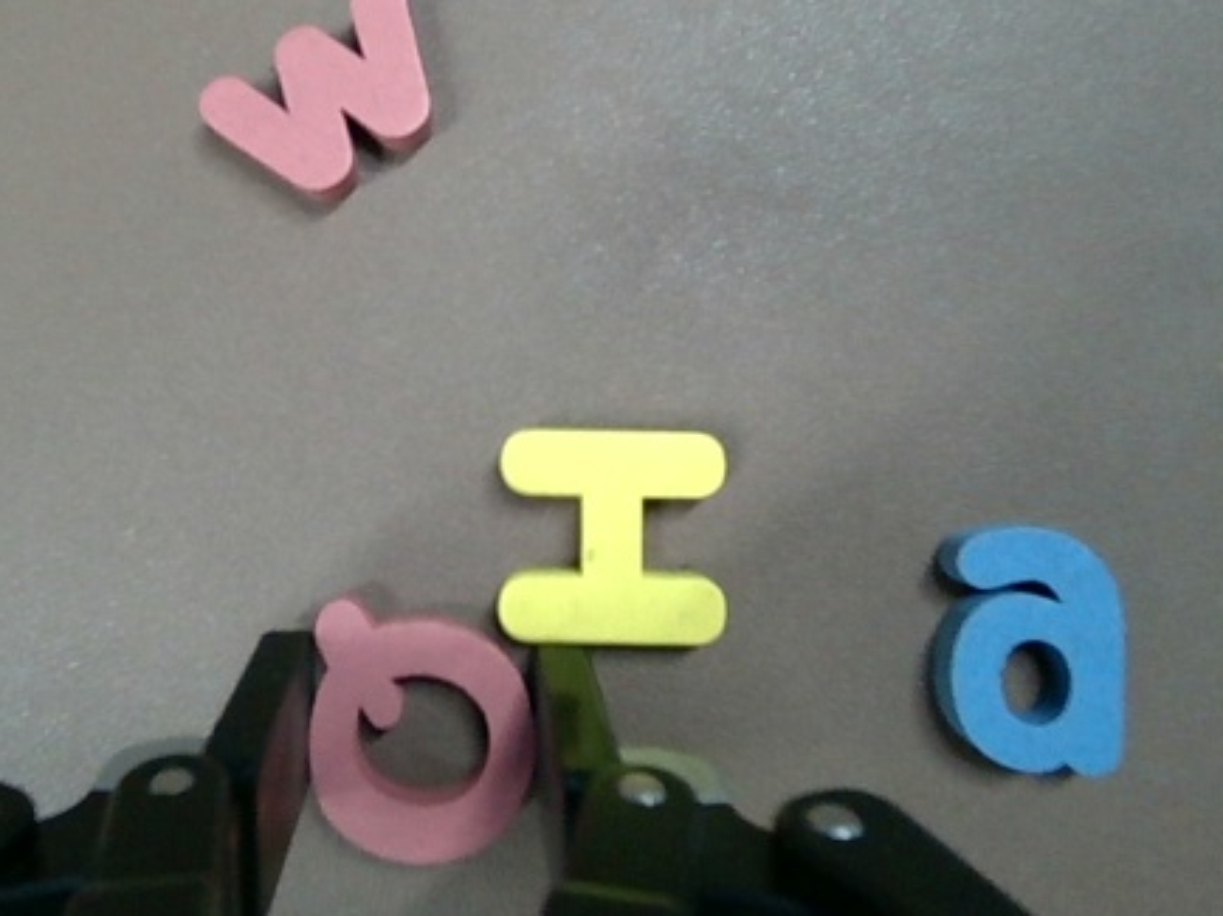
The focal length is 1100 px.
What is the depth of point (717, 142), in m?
0.170
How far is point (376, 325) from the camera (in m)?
0.167
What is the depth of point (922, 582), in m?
0.160
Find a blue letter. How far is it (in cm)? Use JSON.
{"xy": [1044, 601], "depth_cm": 15.2}
